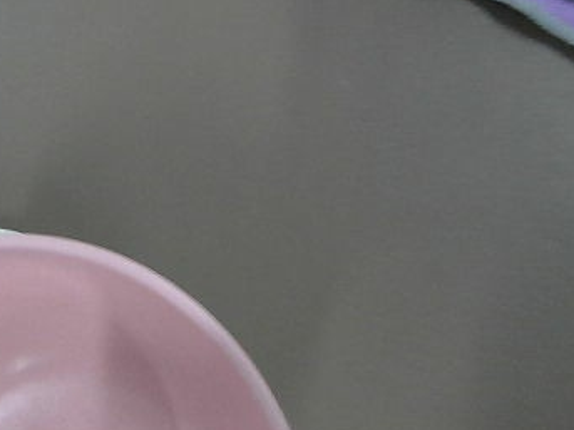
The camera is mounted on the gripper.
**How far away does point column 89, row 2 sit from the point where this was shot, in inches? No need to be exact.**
15 in

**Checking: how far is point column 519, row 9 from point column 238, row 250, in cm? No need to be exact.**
15 cm

